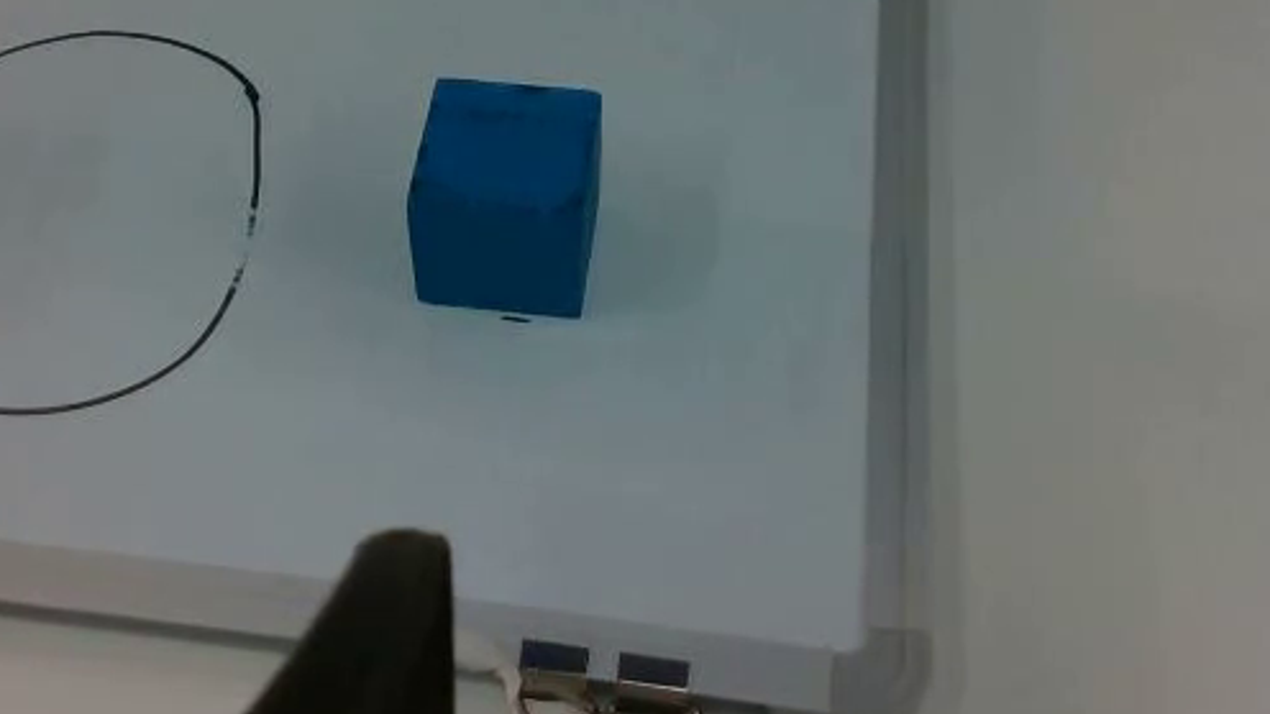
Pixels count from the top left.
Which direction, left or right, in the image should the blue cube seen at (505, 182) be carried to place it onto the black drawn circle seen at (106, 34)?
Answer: Left
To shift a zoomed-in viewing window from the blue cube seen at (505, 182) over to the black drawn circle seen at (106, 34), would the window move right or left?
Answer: Left
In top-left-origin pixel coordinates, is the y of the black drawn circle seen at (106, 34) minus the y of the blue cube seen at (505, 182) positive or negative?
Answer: Negative
